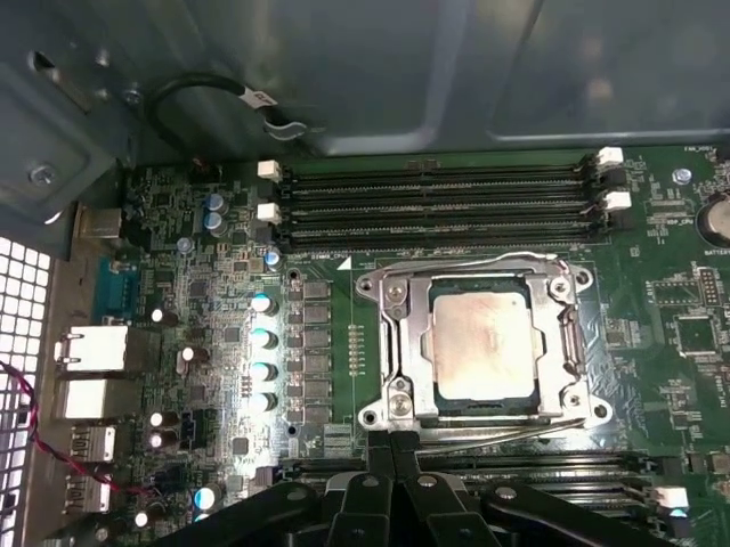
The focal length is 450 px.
The z-distance from the camera to the surface at (440, 123) is 194 mm.
The camera is separated from the green board near (673, 286) by 195 mm.
Straight-line distance, the green board near (673, 286) to the surface at (294, 372): 168 mm.
Seen from the camera, the cpu near (481, 345) lies at a depth of 184 mm.
The depth of the cover near (565, 343) is 185 mm.
From where the picture was taken, the surface at (216, 385) is about 192 mm away.
Taking the surface at (192, 33) as the reference, the surface at (627, 472) is farther away by 31 mm.
